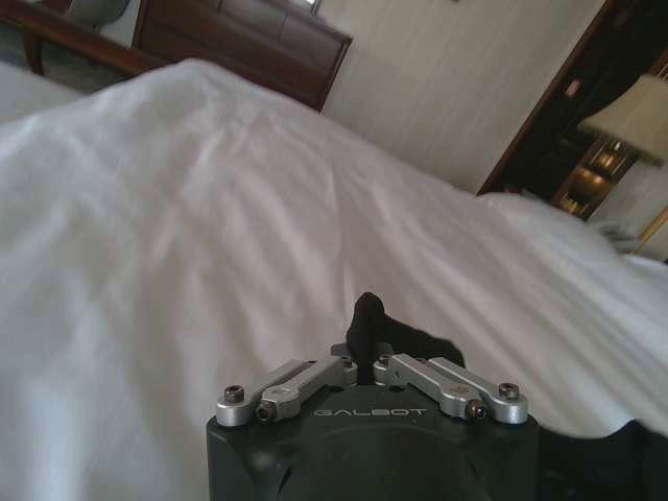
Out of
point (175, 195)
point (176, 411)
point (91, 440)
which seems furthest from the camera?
point (175, 195)

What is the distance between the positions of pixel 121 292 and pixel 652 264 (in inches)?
69.70

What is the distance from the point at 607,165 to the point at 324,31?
1.723 meters

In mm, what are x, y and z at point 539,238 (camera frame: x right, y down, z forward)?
(584, -52, 1182)

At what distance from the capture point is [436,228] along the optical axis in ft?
2.526

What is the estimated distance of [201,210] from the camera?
473 millimetres

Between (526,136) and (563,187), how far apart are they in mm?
1039

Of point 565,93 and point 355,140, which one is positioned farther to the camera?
point 565,93

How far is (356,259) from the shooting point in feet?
1.709

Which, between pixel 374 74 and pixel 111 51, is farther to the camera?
pixel 374 74

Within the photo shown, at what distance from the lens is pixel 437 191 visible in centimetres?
112.5

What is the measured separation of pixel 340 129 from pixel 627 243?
1535mm

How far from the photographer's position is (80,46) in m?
1.052

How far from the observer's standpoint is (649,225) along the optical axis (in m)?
2.007

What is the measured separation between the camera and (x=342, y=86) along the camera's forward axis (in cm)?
300.8

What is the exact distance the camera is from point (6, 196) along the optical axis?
0.346 meters

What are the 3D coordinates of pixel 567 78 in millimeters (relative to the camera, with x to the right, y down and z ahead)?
(1698, -1309, 3005)

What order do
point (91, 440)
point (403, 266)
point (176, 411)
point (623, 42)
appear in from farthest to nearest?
point (623, 42), point (403, 266), point (176, 411), point (91, 440)

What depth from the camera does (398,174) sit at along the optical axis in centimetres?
100.8

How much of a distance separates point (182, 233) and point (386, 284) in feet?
0.806

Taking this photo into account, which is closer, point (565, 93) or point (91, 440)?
point (91, 440)

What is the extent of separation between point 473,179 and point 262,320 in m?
3.417

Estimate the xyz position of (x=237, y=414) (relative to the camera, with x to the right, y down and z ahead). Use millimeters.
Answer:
(-30, 48, 126)
